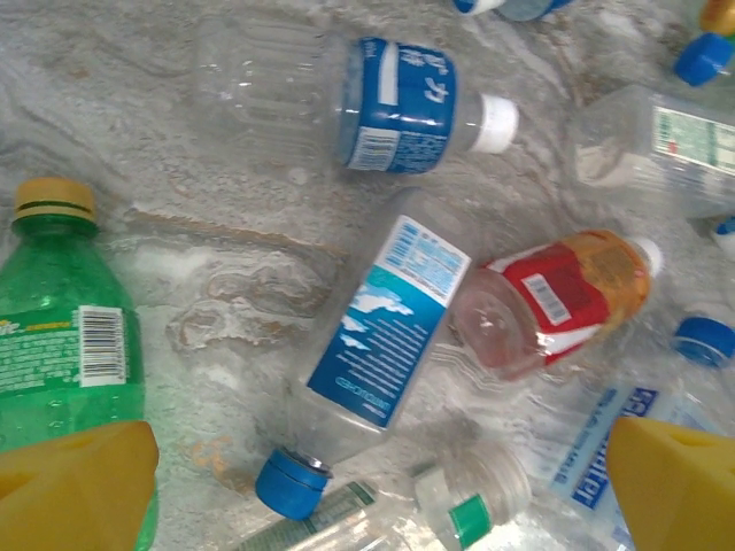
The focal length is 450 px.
* **deeper object, the spot at x=563, y=107 vs the green bottle at x=69, y=346:** the spot at x=563, y=107
* **distance the red-labelled bottle at x=551, y=303 to the green bottle at x=69, y=346:** 202 mm
* **the red-labelled bottle at x=551, y=303 camera depth:** 211 mm
* **3D distance between the spot at x=563, y=107 and the blue-labelled bottle at x=385, y=346:** 218 mm
* **3D distance between the spot at x=22, y=230 and the spot at x=331, y=344:** 141 mm
* **depth to the spot at x=99, y=247:** 223 mm
* **depth reading for the blue-labelled bottle at x=385, y=346:** 199 mm
* **the spot at x=122, y=216 depth:** 227 mm
